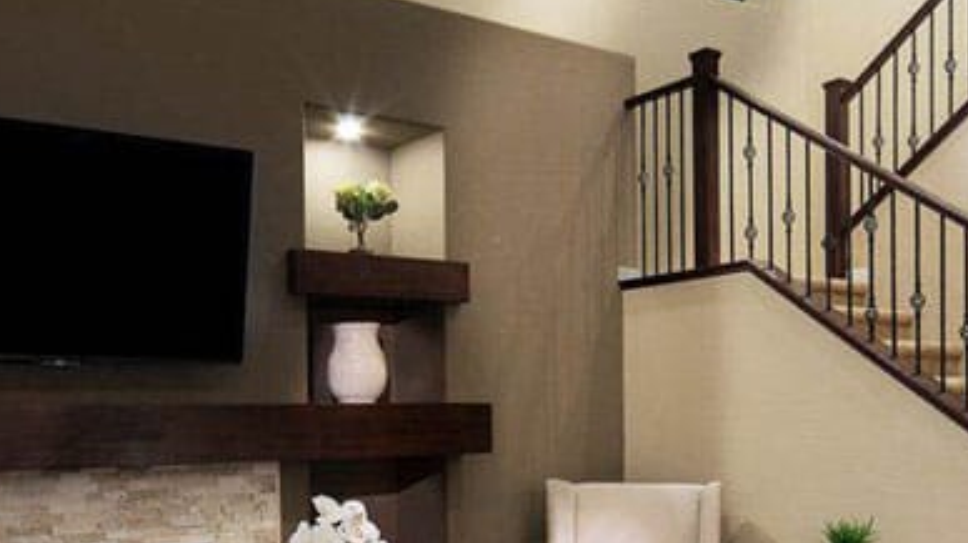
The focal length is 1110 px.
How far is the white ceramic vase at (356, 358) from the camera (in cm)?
467.2
